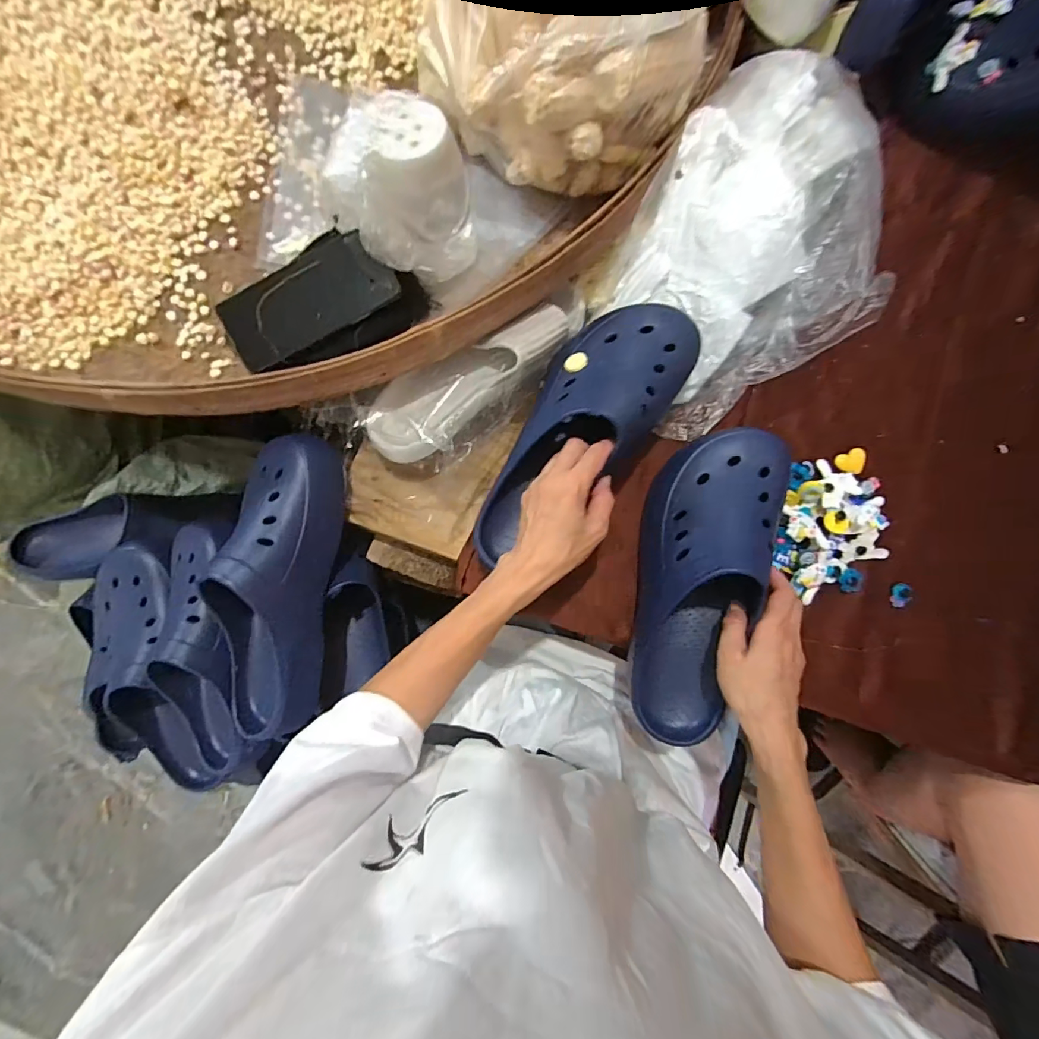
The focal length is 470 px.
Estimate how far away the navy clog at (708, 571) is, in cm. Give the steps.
Opposite edges: (728, 428), (668, 745)
True size parallel to the image plane ≈ 30.4 cm
Size in the image = √((728 - 668)² + (745 - 428)²) = 323 px
Depth = focal length · true size / size in the image = 470 · 30.4 / 323 = 44.2 cm
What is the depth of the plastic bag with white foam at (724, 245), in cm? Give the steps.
Opposite edges: (596, 315), (877, 130)
True size parallel to the image plane ≈ 33.7 cm
Size in the image = √((877 - 596)² + (315 - 130)²) = 336 px
Depth = focal length · true size / size in the image = 470 · 33.7 / 336 = 47.1 cm
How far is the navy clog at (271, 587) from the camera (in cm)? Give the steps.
Opposite edges: (289, 435), (246, 736)
True size parallel to the image plane ≈ 29.1 cm
Size in the image = √((289 - 246)² + (736 - 435)²) = 304 px
Depth = focal length · true size / size in the image = 470 · 29.1 / 304 = 45.0 cm
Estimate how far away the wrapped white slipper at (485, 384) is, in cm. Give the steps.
Opposite edges: (363, 432), (583, 320)
True size parallel to the image plane ≈ 24.4 cm
Size in the image = √((583 - 363)² + (432 - 320)²) = 247 px
Depth = focal length · true size / size in the image = 470 · 24.4 / 247 = 46.4 cm
